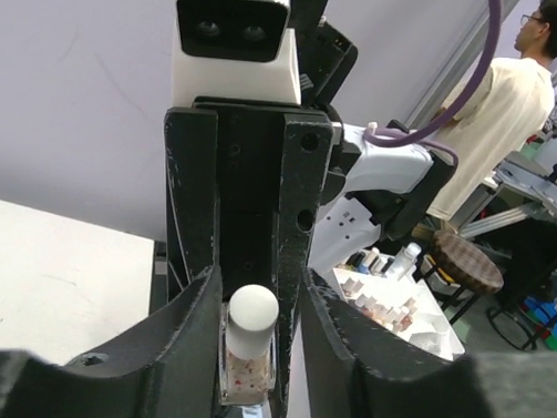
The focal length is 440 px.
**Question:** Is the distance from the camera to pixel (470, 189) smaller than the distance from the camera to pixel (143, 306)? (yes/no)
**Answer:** no

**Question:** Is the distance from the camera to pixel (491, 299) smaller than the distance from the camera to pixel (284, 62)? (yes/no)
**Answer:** no

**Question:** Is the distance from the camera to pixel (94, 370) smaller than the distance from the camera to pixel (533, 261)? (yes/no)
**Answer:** yes

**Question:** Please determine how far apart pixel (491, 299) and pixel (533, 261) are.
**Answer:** 0.39 meters

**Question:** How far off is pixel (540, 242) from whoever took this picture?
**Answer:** 2.61 meters

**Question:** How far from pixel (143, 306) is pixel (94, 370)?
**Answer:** 0.61 meters

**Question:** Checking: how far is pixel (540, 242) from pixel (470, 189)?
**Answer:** 1.18 meters

